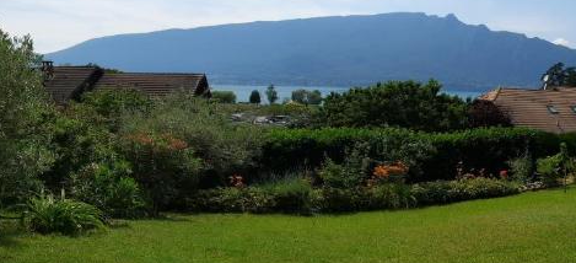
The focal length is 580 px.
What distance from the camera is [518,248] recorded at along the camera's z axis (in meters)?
8.11

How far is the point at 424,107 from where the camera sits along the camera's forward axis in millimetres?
23582

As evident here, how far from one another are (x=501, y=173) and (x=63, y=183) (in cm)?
1209

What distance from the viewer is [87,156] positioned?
37.1ft

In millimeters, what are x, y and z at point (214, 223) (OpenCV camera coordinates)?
(-1418, 1722, 10803)

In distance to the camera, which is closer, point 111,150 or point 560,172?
point 111,150

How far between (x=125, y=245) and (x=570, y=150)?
54.3 ft

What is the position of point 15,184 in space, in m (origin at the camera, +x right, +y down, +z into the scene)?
(-4.00, 0.78, 8.11)

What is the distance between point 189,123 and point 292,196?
3165mm

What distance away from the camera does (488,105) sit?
2646cm

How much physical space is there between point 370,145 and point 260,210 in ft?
14.4

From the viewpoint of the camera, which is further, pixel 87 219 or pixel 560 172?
pixel 560 172

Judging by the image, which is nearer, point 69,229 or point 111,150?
point 69,229

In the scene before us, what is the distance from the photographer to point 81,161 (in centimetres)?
1113

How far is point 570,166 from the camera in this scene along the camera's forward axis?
1846 cm

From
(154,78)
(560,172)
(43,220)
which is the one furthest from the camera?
(154,78)

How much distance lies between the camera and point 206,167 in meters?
13.5

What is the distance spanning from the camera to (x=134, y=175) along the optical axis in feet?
39.5

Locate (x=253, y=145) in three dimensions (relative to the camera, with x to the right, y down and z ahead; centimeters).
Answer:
(-96, 37, 1525)

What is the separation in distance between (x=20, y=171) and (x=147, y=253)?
228 centimetres

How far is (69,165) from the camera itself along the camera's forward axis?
1084cm

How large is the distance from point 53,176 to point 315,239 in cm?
504

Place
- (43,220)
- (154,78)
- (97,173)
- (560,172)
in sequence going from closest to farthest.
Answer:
(43,220) → (97,173) → (560,172) → (154,78)
